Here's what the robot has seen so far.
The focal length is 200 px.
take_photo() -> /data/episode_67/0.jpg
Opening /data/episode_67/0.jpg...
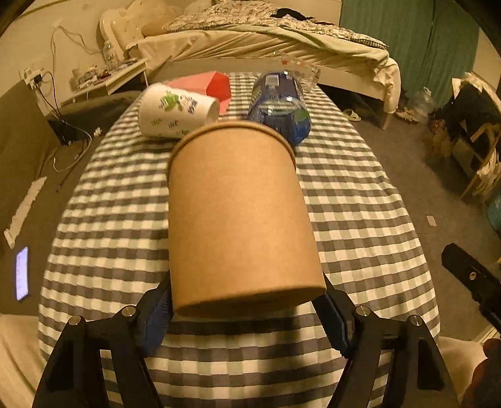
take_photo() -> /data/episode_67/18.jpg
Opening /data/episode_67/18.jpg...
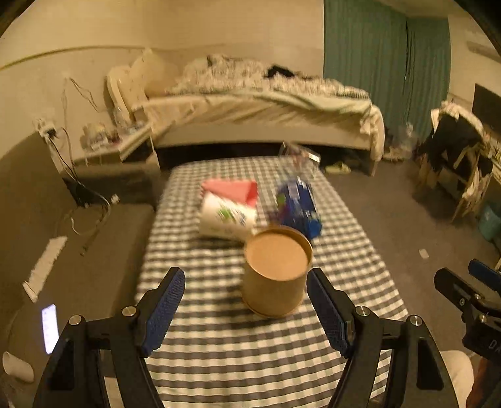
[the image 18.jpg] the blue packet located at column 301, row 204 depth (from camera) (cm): 31
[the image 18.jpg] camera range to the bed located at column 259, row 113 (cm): 131
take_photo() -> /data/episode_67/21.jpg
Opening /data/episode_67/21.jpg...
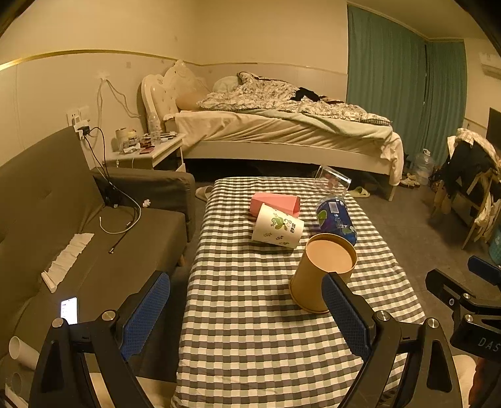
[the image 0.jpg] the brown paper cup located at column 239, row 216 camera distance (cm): 7
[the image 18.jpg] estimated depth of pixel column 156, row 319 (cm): 7
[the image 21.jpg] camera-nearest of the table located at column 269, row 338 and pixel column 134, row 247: table located at column 269, row 338
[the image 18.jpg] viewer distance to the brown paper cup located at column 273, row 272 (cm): 20
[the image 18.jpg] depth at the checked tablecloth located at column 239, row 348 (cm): 20
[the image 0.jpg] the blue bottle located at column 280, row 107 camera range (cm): 18
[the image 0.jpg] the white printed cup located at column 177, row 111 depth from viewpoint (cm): 19
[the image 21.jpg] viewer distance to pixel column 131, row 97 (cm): 114
